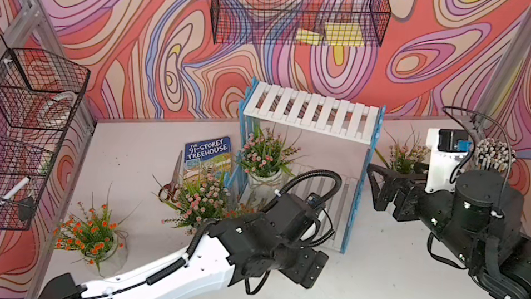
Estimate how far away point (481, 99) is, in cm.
121.9
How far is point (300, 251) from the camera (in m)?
0.698
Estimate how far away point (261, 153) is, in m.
0.925
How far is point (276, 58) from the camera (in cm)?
111.8
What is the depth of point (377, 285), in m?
0.906
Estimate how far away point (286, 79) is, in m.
1.165
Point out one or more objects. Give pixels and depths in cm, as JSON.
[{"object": "blue treehouse book", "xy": [201, 158], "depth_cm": 111.0}]
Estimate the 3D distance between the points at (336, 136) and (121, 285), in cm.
51.2
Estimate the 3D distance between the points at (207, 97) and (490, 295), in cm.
91.3
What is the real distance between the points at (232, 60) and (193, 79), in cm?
13.2
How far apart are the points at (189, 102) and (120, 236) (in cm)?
46.1
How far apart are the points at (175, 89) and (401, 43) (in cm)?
64.2
